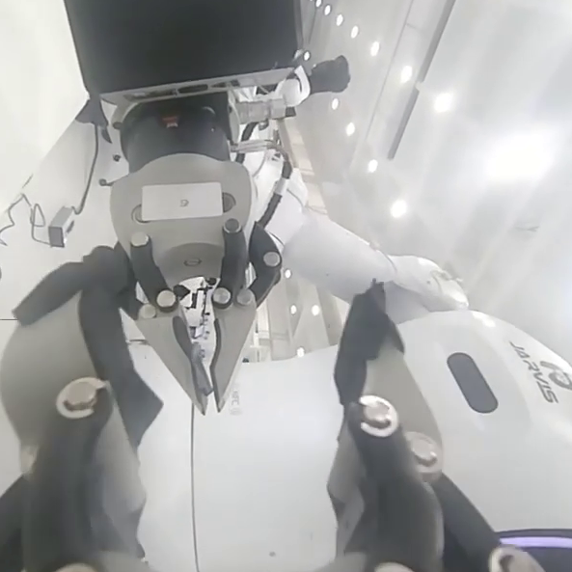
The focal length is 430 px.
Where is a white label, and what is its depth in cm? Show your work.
Pixel: (193, 197)
Edge pixels: (141, 204), (222, 198)
Apparent span = sqrt((222 - 141)^2 + (204 - 198)^2) = 81 px
True span: about 3.9 cm
Depth = focal length * true span / apparent span = 430 * 3.9 / 81 = 20.7 cm
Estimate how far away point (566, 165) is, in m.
4.272
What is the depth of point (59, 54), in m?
0.551
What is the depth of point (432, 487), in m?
0.079
